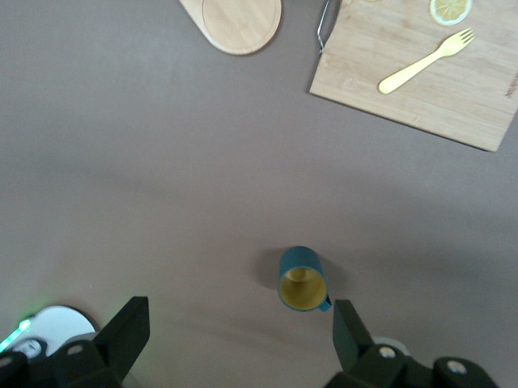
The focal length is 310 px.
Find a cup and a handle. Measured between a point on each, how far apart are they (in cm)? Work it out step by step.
Cup: pixel (303, 287), depth ≈ 56.9 cm
Handle: pixel (398, 78), depth ≈ 50.1 cm
Offset in the image plane ≈ 38.3 cm
Depth offset = 56.9 − 50.1 = 6.8 cm
Straight-line distance = √(offset in the image plane² + depth offset²) = √(38.3² + 6.8²) = 38.9 cm
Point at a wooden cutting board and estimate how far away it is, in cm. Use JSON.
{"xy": [461, 100], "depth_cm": 50.8}
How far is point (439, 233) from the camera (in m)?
0.573
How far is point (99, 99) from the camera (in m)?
0.559
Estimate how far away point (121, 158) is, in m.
0.581
